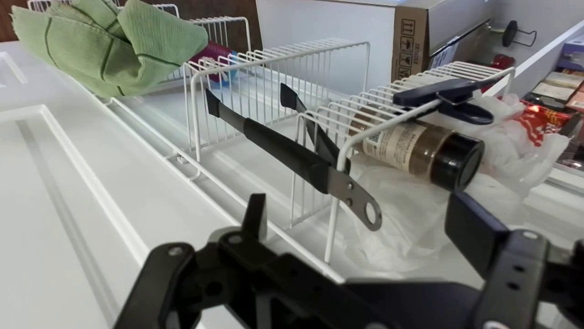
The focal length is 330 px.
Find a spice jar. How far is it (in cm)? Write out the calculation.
Position in the image: (420, 147)
Edges: (412, 174), (430, 124)
Apparent size = sqrt((430 - 412)^2 + (174 - 124)^2) = 53 px
Real size: about 4.2 cm
Distance from the camera = focal length * real size / apparent size = 330 * 4.2 / 53 = 26.2 cm
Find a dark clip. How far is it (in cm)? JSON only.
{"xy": [453, 90], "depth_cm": 25.5}
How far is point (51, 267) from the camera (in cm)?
27.5
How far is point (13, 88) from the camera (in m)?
0.654
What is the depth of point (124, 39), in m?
0.524
